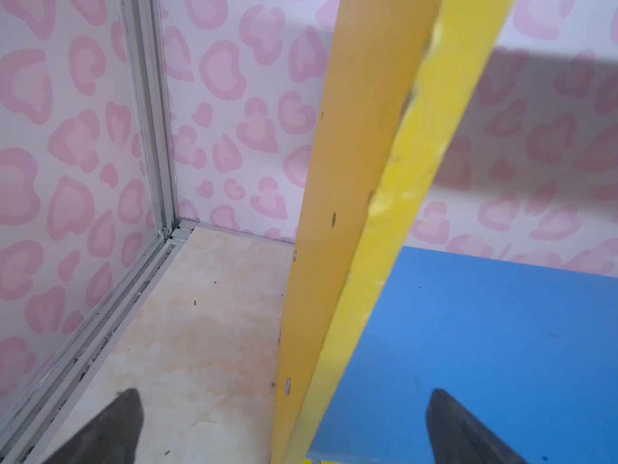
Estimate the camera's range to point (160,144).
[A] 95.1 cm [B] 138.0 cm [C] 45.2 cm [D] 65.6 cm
[C]
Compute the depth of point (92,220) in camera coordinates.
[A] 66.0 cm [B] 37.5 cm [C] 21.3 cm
[B]
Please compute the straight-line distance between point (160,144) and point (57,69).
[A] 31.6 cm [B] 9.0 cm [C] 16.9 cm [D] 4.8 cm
[C]
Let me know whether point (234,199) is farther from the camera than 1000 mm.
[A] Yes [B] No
[B]
